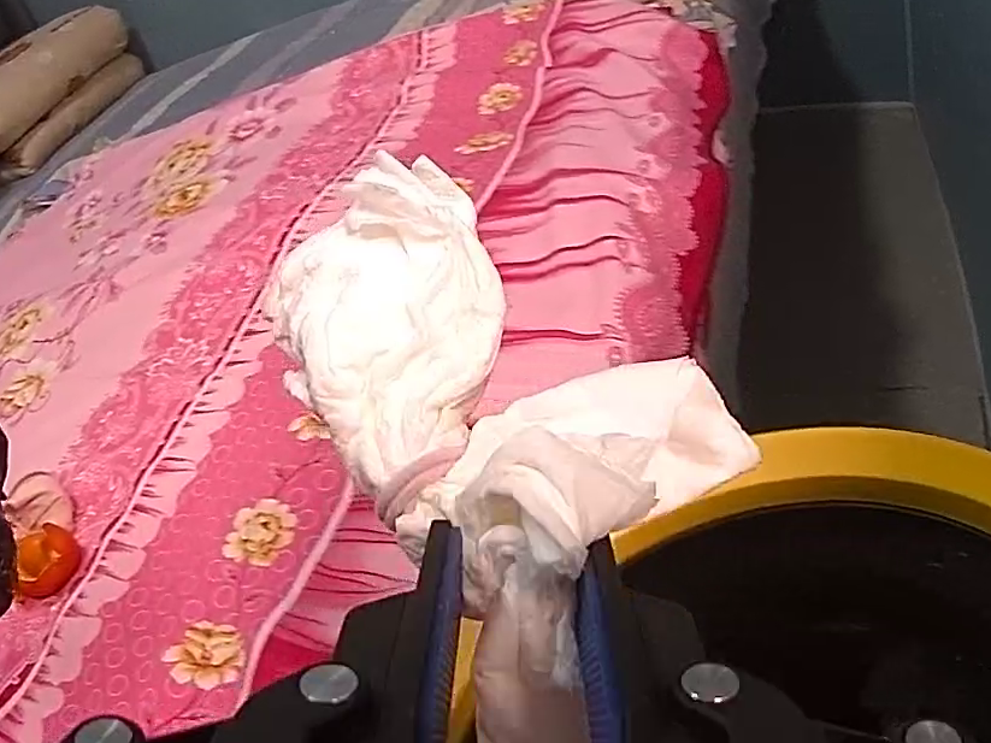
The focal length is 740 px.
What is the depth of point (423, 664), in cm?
8.4
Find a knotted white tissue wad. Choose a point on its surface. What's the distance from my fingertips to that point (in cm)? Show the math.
Where the fingertips would meet: pixel (523, 556), depth ≈ 12.9 cm
Knotted white tissue wad: pixel (389, 307), depth ≈ 14.8 cm
Forward = object depth - fingertip depth = 14.8 - 12.9 = 1.9 cm
Right of the fingertips ≈ -2.7 cm
Down from the fingertips ≈ -4.6 cm
Total distance = √(forward² + right² + down²) = √(1.9² + (-2.7)² + (-4.6)²) = 5.7 cm
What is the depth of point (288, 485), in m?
0.424
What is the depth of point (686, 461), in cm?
13.2
